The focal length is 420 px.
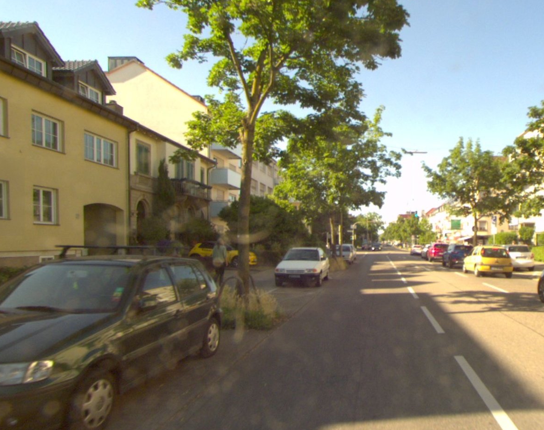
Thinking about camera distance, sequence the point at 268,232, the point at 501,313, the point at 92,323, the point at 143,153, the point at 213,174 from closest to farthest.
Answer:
the point at 92,323
the point at 501,313
the point at 143,153
the point at 268,232
the point at 213,174

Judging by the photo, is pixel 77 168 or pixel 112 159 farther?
pixel 112 159

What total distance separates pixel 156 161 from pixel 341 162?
11.8 metres

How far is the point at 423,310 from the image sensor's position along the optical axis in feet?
30.9

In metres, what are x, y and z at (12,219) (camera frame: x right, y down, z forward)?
(-9.05, 0.27, 18.41)

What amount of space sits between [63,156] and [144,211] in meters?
7.20

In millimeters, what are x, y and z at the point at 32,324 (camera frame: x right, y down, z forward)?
(-2174, 1069, 4666)

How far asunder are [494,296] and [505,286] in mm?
3060

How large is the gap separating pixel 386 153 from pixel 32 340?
23.1 metres

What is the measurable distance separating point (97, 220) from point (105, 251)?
1.73 metres

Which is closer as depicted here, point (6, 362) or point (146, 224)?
point (6, 362)

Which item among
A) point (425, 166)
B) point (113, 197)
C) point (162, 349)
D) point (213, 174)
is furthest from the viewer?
point (213, 174)

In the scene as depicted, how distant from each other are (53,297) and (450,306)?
327 inches

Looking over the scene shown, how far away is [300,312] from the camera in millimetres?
10264

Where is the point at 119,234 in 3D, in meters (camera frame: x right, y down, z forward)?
(-7.60, 1.12, 25.11)

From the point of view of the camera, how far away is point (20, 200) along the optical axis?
1881cm

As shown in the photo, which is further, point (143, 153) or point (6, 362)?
point (143, 153)

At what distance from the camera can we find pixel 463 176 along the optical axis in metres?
29.1

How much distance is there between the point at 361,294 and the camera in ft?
42.7

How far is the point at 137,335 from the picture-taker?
14.4 ft

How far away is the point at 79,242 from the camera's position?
21.7 m

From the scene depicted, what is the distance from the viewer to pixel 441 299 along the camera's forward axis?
36.4 ft

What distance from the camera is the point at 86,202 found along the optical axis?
2228cm
